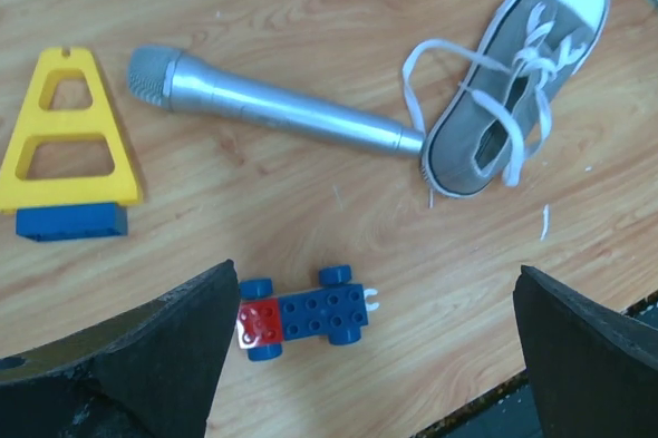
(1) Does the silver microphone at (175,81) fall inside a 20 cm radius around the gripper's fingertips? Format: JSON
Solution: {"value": false}
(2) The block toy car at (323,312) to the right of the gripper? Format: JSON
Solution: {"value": false}
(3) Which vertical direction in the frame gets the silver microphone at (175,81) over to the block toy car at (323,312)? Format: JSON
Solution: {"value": "down"}
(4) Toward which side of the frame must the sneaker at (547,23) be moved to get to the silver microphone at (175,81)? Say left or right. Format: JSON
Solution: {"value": "left"}
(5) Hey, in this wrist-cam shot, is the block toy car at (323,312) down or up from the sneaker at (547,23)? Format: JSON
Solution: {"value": "down"}
